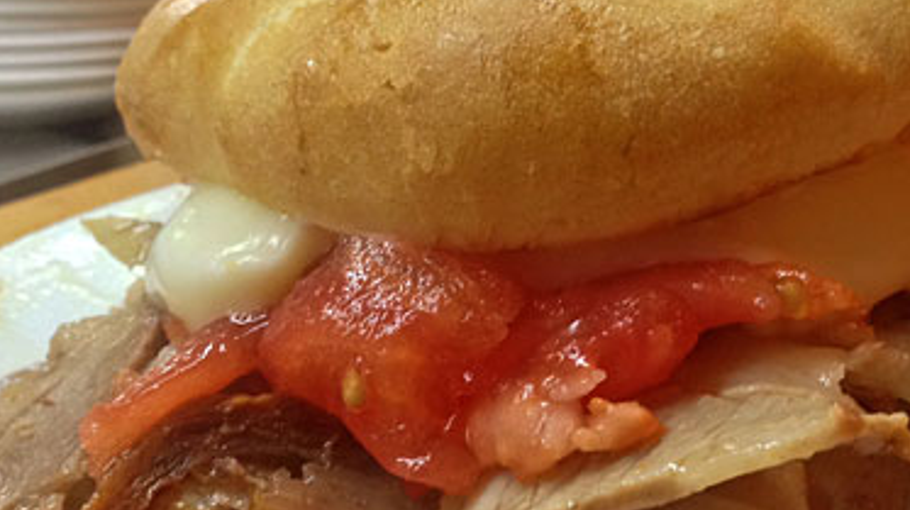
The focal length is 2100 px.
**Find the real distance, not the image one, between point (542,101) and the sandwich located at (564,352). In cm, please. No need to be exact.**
3cm

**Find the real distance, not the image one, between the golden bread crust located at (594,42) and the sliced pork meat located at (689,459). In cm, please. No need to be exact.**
5cm

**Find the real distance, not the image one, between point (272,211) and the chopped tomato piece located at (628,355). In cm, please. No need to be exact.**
6cm

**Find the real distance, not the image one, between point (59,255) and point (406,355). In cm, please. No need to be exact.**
14cm

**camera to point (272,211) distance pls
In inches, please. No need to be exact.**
11in

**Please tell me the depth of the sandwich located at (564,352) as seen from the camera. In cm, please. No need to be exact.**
25cm

